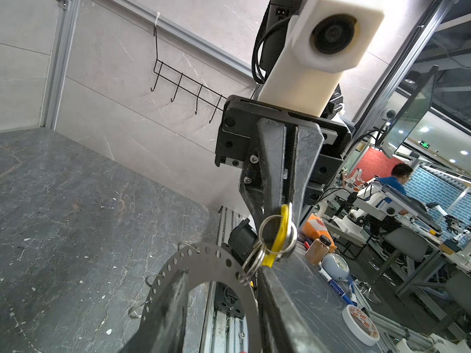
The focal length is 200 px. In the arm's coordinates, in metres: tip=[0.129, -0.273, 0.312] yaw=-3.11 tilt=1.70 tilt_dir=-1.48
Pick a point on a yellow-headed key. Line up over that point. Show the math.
Yellow-headed key: at (279, 235)
Spot straight below the gripper: below the picture
Gap right in the picture ~ 0.019 m
Gap up in the picture ~ 0.009 m
Picture right, in the arm's axes = (cos(yaw), sin(yaw)) = (cos(-3.11), sin(-3.11)) = (-1.000, -0.032)
Picture up, in the arm's axes = (-sin(yaw), cos(yaw)) = (0.032, -1.000)
Move = gap right * picture right + gap up * picture up = 0.019 * (-1.000, -0.032) + 0.009 * (0.032, -1.000) = (-0.019, -0.010) m
Target = tip + move = (0.129, -0.273) + (-0.019, -0.010) = (0.110, -0.283) m
Distance to move = sqrt((-0.019)**2 + (-0.010)**2) = 0.021 m
Lined up to begin with (within 0.02 m)? 0.021 >= 0.02, so no
